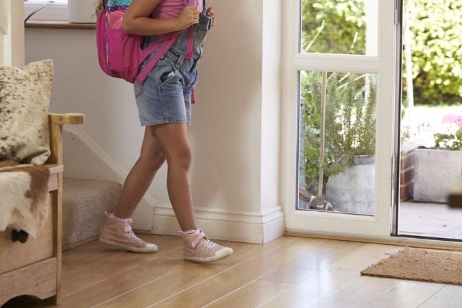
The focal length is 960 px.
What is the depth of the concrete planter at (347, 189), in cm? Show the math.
Edges: (355, 156), (355, 214)
Physical size ≈ 24.1 cm
Size in pixels = 214 - 156 = 58 px
Depth = focal length · physical size / size in pixels = 960 · 24.1 / 58 = 398.9 cm
